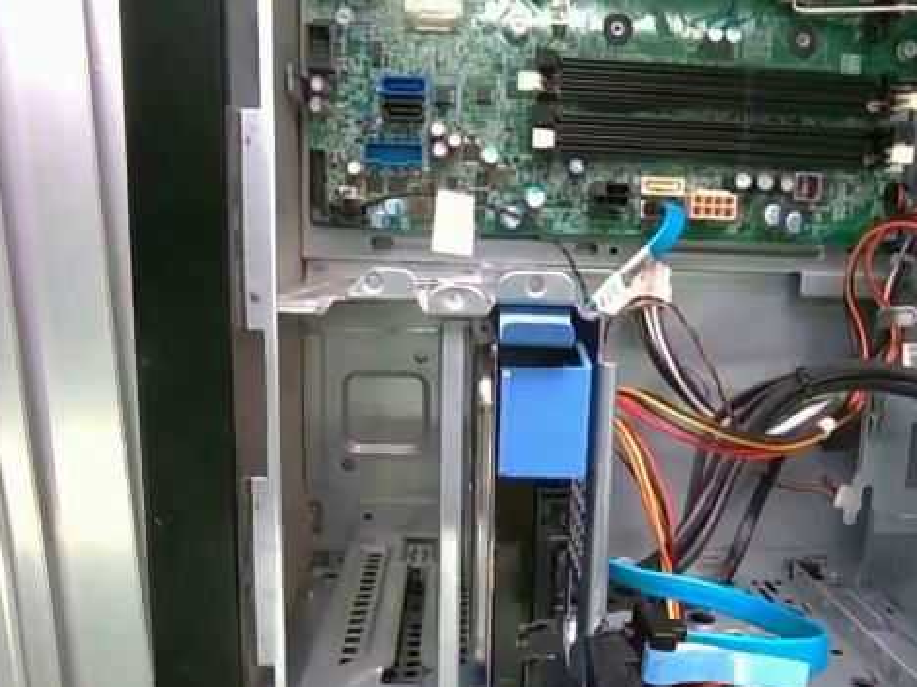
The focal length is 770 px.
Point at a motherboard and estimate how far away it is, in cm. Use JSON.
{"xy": [569, 67], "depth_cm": 29.8}
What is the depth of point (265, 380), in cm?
16.6
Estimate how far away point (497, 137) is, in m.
0.305
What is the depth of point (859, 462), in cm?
29.4
